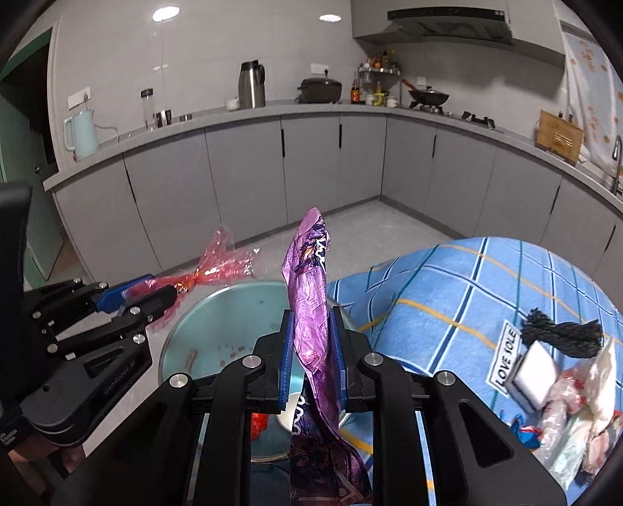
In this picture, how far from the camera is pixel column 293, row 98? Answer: 157.8 centimetres
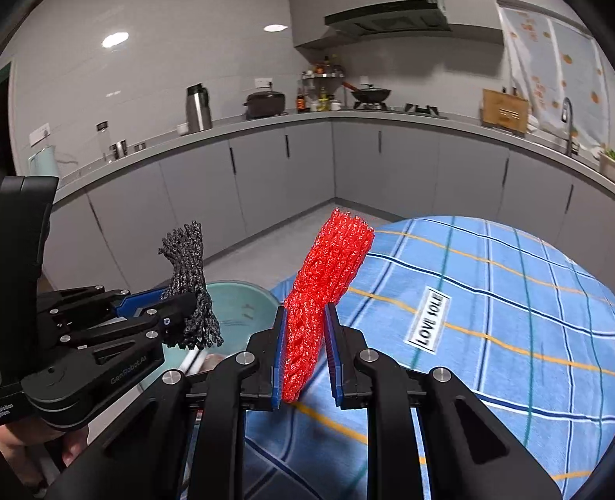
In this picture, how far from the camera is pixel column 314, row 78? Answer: 185.5 centimetres
